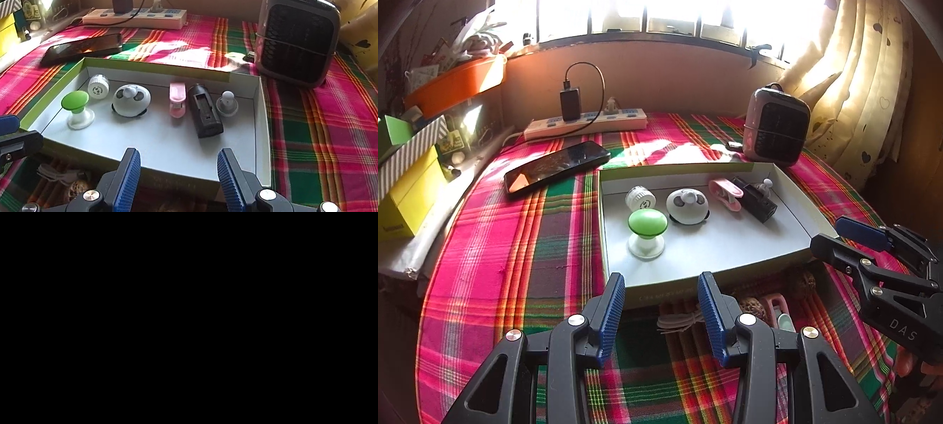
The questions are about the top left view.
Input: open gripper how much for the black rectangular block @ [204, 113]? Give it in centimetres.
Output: It's about 2.6 cm across.
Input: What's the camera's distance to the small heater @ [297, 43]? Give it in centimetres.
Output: The camera is 25.1 cm from the small heater @ [297, 43].
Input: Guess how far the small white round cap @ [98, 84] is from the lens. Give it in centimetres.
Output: Estimated at 25.4 cm.
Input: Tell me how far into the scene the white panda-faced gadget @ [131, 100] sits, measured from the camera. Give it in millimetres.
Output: That's 242 mm.
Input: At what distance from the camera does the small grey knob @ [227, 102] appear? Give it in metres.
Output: Depth: 0.229 m.
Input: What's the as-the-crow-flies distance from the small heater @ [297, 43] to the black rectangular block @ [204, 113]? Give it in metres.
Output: Somewhere around 0.165 m.
